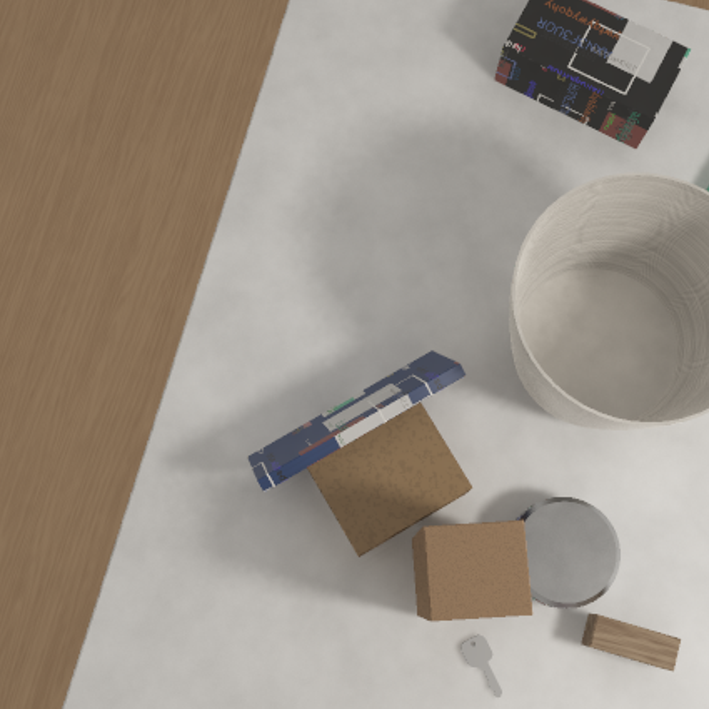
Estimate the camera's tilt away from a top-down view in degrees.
13
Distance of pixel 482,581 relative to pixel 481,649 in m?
0.161
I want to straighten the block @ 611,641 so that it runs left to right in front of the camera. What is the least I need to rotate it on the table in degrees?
16
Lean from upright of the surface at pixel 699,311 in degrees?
10
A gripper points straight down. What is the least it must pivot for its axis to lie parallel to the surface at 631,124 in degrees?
0
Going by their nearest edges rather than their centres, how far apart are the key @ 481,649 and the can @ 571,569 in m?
0.046
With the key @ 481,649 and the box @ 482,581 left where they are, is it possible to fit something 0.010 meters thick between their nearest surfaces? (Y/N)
Y
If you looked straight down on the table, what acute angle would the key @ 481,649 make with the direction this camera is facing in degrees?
24
